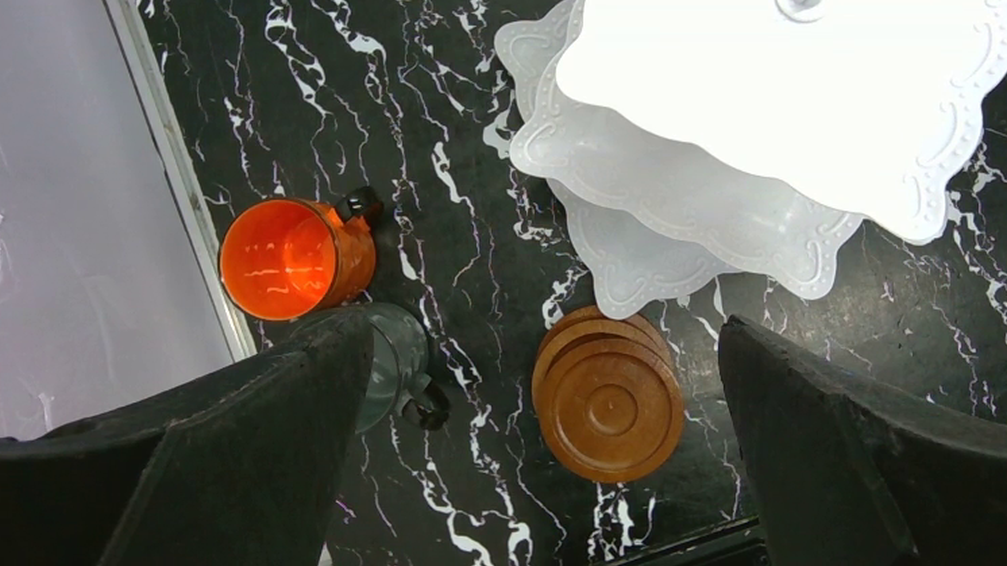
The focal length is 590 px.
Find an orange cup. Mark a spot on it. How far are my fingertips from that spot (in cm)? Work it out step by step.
Where the fingertips would meet: at (542, 318), depth ≈ 14.9 cm
Orange cup: at (298, 249), depth ≈ 48.1 cm
Forward = object depth − fingertip depth = 48.1 − 14.9 = 33.2 cm
Right of the fingertips ≈ -20.7 cm
Down from the fingertips ≈ -1.7 cm
Distance = √(forward² + right² + down²) = √(33.2² + (-20.7)² + (-1.7)²) = 39.2 cm
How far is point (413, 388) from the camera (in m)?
0.43
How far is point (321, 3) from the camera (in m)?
0.49
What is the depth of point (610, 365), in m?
0.44
